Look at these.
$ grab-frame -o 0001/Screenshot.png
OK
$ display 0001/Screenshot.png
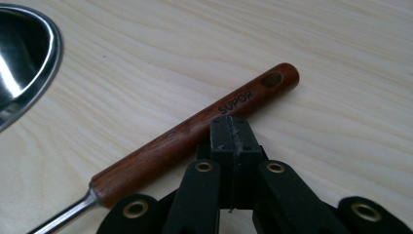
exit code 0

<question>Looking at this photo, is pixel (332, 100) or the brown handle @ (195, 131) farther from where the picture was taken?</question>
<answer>Pixel (332, 100)</answer>
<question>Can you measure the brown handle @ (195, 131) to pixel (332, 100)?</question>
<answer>9.7 cm</answer>
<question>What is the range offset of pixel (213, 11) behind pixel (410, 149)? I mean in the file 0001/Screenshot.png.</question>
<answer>6.5 cm</answer>
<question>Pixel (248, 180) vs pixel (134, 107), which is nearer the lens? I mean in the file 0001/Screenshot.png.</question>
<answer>Pixel (248, 180)</answer>
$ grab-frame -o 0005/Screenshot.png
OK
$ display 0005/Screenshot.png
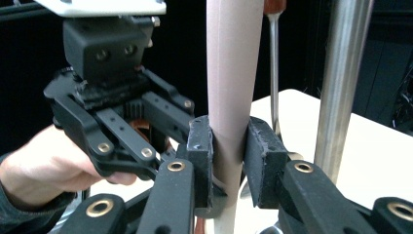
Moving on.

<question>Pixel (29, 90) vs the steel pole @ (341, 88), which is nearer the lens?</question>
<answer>The steel pole @ (341, 88)</answer>
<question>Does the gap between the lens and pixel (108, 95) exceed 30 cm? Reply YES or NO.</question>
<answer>NO</answer>
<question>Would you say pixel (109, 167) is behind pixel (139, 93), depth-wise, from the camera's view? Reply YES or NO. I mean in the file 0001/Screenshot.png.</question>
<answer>NO</answer>
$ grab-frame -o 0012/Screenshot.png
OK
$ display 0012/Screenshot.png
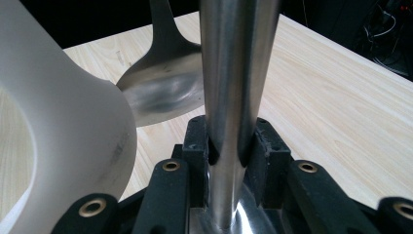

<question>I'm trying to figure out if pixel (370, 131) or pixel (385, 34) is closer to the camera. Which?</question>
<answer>Pixel (370, 131)</answer>
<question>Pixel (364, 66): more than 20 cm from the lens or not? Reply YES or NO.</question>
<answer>YES</answer>
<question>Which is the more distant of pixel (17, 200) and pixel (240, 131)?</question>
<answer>Pixel (17, 200)</answer>
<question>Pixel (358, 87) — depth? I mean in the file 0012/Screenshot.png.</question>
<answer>30.3 cm</answer>
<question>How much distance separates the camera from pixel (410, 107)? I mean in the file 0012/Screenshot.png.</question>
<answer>27.6 cm</answer>
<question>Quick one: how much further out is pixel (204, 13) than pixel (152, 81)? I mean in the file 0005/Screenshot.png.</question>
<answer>89.7 cm</answer>
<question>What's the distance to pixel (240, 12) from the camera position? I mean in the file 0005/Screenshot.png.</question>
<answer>6.4 cm</answer>
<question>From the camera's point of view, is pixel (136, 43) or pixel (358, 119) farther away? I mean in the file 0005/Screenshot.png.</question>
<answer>Pixel (358, 119)</answer>
